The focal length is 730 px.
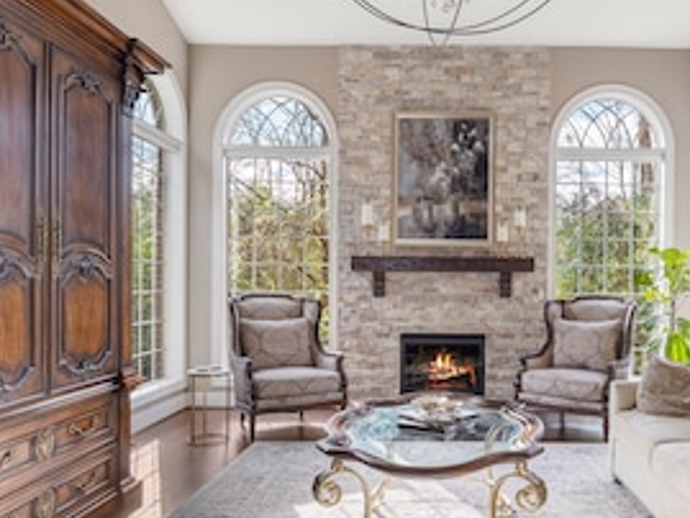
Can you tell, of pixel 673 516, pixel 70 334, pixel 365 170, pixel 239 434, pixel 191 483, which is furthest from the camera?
pixel 365 170

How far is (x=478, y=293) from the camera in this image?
256 inches

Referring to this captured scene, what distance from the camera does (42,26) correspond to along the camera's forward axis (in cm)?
342

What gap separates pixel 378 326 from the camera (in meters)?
6.62

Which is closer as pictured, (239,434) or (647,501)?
(647,501)

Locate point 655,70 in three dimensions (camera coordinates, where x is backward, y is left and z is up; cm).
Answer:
(-644, -286, 172)

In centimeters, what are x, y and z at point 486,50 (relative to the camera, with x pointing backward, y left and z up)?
(-656, -131, 189)

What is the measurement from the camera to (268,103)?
701 cm

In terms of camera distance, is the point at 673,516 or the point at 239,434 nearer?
the point at 673,516

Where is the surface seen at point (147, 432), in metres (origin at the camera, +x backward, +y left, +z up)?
(-5.85, 1.48, -1.34)

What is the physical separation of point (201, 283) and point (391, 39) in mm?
2809

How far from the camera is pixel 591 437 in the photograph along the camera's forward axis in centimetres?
518

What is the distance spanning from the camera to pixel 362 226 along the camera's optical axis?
664 centimetres

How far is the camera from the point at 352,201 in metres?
6.68

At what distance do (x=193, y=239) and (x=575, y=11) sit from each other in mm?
3931

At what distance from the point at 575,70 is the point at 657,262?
1.92m

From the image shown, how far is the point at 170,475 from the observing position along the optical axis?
456cm

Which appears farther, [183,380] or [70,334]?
[183,380]

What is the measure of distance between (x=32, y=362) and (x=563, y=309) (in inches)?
162

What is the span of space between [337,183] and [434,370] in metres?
1.90

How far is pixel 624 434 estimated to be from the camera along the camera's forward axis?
150 inches

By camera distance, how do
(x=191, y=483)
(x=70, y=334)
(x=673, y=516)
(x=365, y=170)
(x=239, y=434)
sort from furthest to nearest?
(x=365, y=170), (x=239, y=434), (x=191, y=483), (x=70, y=334), (x=673, y=516)

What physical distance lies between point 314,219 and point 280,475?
298 centimetres
